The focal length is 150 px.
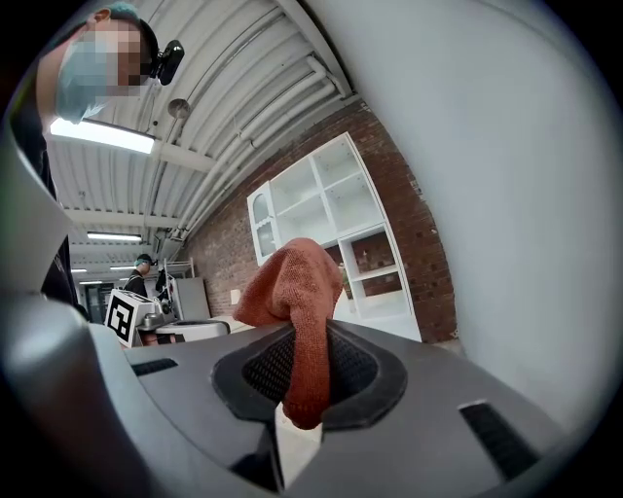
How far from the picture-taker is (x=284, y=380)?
3.07 inches

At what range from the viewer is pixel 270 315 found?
0.11 metres

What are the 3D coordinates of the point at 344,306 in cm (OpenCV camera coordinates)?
(22.8, 43.7, 100.8)

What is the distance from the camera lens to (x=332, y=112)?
3.973ft

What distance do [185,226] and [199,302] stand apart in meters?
1.54

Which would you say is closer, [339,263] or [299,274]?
[299,274]

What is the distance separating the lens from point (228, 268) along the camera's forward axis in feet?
6.60

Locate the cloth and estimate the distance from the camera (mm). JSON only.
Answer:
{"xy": [297, 312], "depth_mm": 102}

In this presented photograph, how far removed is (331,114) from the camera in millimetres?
1222

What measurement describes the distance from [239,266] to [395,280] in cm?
180.6

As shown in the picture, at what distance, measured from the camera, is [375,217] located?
974mm

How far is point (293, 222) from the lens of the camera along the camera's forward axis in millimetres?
1258

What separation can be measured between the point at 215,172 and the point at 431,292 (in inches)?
96.44

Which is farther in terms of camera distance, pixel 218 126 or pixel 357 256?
pixel 218 126

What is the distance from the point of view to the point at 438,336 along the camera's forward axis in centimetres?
77.6

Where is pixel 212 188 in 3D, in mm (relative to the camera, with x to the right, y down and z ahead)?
(-1419, -830, 1782)

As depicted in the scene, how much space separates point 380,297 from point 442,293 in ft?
1.47

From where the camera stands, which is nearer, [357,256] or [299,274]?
[299,274]
